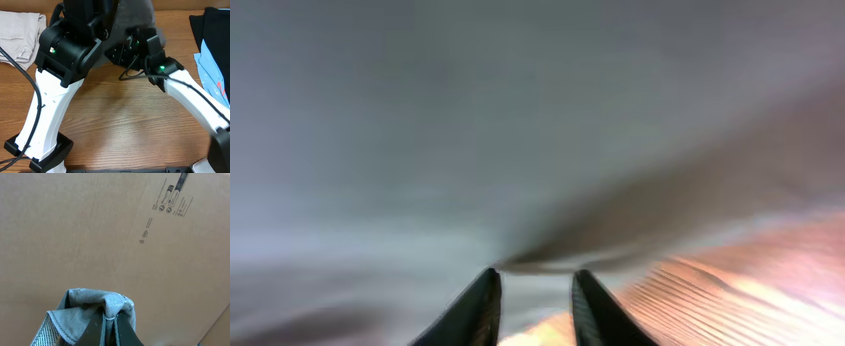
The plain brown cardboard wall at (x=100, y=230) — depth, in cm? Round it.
40 cm
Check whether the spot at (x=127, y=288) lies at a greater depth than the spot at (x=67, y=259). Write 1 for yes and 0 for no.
1
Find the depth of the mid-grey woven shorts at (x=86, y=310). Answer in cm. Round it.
11 cm
